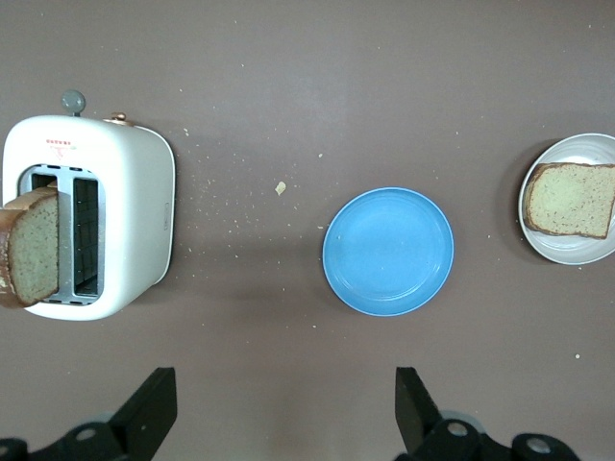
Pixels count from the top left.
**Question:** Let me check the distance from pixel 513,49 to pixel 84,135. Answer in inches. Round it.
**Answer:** 23 inches.

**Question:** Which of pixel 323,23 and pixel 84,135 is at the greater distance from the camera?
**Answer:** Pixel 323,23.

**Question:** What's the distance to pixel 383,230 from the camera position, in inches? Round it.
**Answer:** 22 inches.

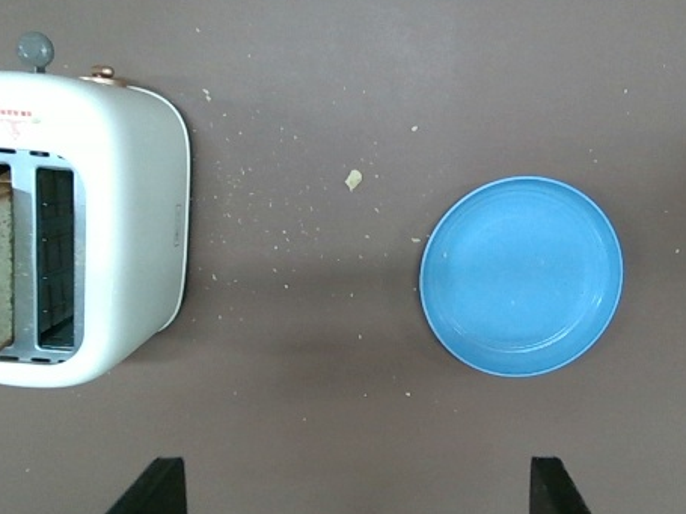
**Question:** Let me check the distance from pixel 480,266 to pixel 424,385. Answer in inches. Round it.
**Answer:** 5 inches.

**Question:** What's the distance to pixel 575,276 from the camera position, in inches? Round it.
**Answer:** 22 inches.

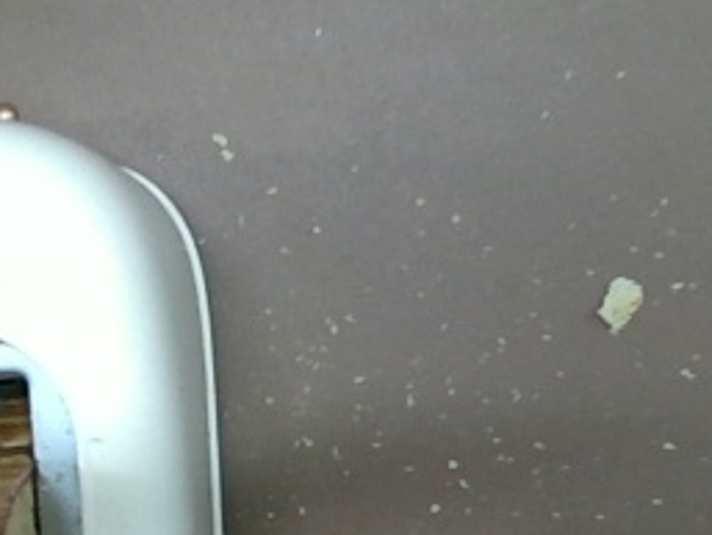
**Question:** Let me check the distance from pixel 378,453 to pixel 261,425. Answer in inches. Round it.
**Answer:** 2 inches.

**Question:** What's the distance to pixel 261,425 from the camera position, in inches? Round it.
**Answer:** 16 inches.

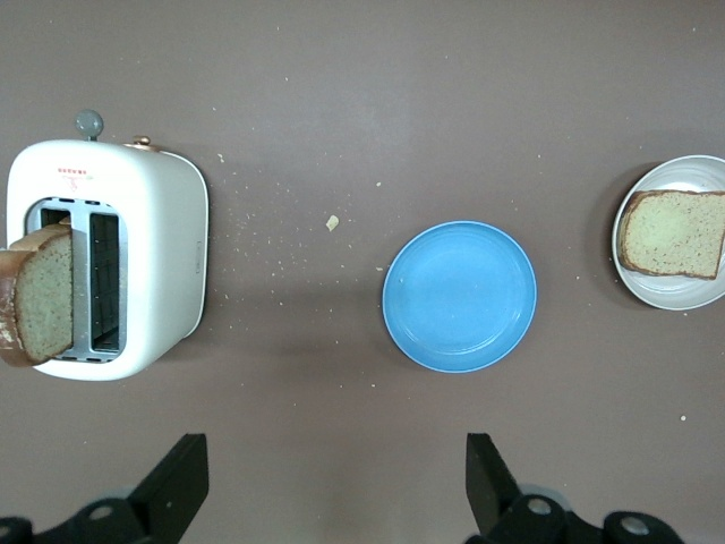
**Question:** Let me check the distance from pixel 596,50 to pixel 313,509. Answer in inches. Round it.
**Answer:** 28 inches.

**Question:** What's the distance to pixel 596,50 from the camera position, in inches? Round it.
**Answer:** 21 inches.

